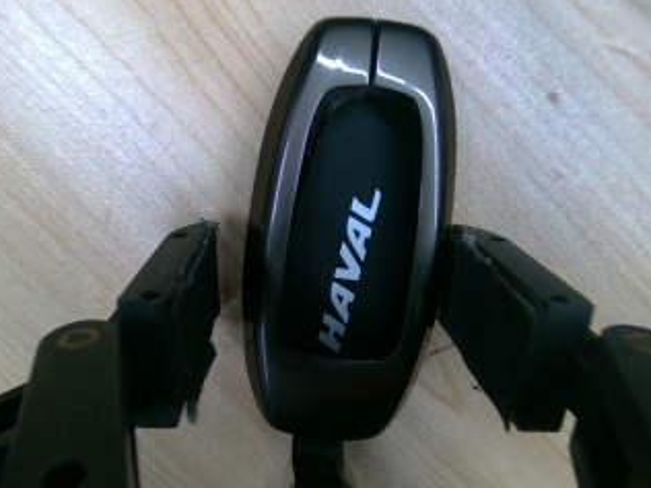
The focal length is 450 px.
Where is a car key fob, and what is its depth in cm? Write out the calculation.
Location: (351, 211)
Edges: (319, 432), (376, 22)
Span in pixels = sqrt((376 - 319)^2 + (432 - 22)^2) = 414 px
True span ≈ 8.2 cm
Depth = focal length * true span / span in pixels = 450 * 8.2 / 414 = 8.9 cm
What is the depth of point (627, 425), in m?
0.051
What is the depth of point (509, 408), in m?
0.070
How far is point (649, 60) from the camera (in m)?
0.097
